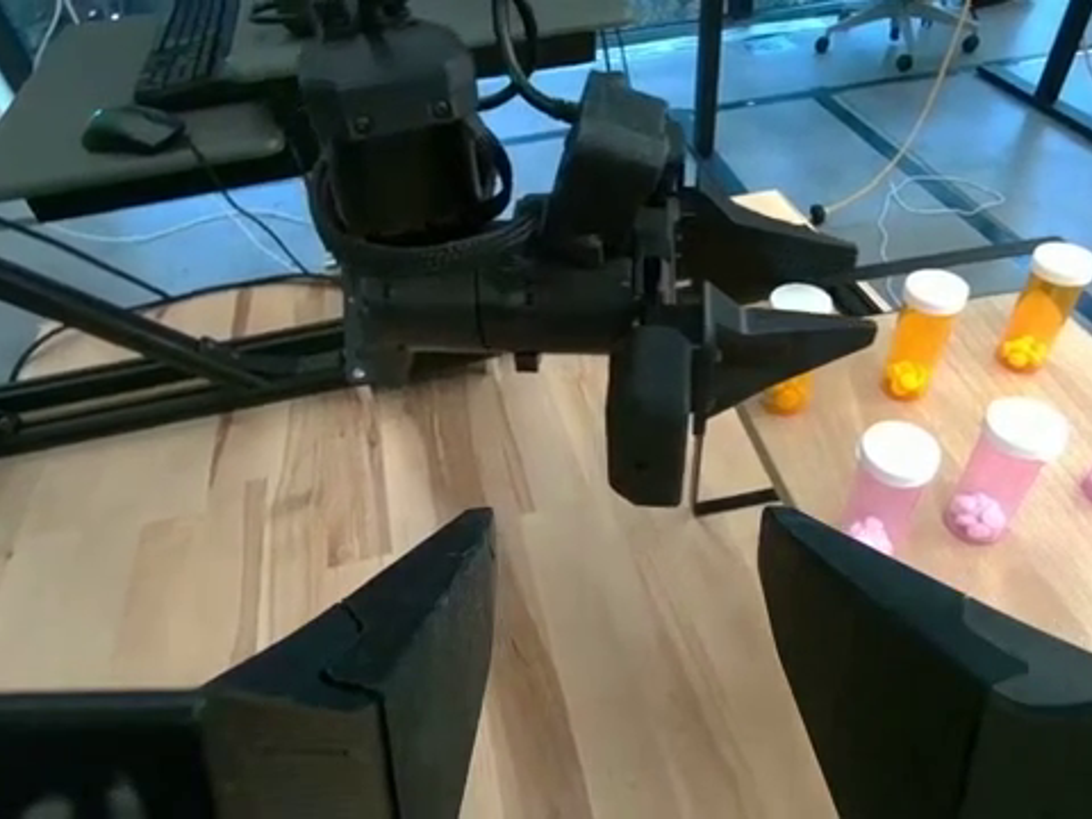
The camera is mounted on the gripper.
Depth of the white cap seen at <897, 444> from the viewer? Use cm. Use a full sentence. The white cap seen at <897, 444> appears at a camera distance of 26.4 centimeters.
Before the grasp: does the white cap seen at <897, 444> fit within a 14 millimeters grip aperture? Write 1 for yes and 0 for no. 0
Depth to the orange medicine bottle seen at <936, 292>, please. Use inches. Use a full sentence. From where the picture was taken, the orange medicine bottle seen at <936, 292> is about 12.9 inches away.
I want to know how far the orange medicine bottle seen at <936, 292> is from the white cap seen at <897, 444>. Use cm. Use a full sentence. Measured point to point, the orange medicine bottle seen at <936, 292> and the white cap seen at <897, 444> are 10.1 centimeters apart.
